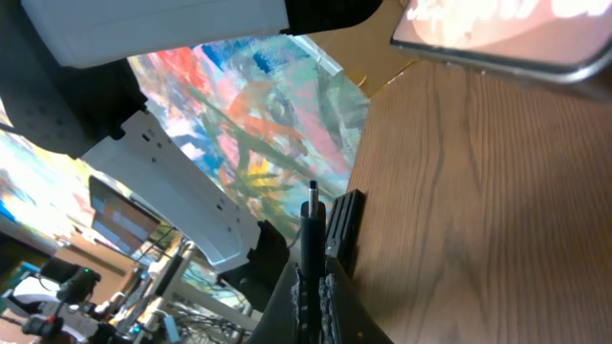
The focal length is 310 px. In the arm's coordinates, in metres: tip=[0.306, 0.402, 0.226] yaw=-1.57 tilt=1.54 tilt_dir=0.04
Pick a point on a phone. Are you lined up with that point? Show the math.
Phone: at (538, 41)
Going straight down, the gripper lands at: (302, 284)
Error right in the image ≈ 0.077 m
Error up in the image ≈ -0.016 m (measured in the arm's xy plane; from this camera angle, the point appears above the landing spot)
Image right, in the arm's axes = (cos(yaw), sin(yaw)) = (cos(-1.57), sin(-1.57)) = (0.001, -1.000)
Image up, in the arm's axes = (-sin(yaw), cos(yaw)) = (1.000, 0.001)
Move = error right * image right + error up * image up = 0.077 * (0.001, -1.000) + (-0.016) * (1.000, 0.001) = (-0.016, -0.077) m
Goal = tip + move = (0.306, 0.402) + (-0.016, -0.077) = (0.290, 0.325) m
Distance to move = sqrt((-0.016)^2 + (-0.077)^2) = 0.079 m
Lined up (within 0.02 m)? 0.079 >= 0.02, so no
